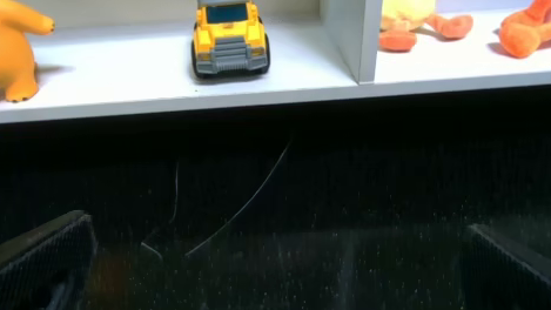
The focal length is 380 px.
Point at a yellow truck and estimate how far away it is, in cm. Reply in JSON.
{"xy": [232, 41], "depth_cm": 29.9}
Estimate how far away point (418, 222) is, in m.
0.299
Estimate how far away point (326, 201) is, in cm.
32.7
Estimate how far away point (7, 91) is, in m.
0.306
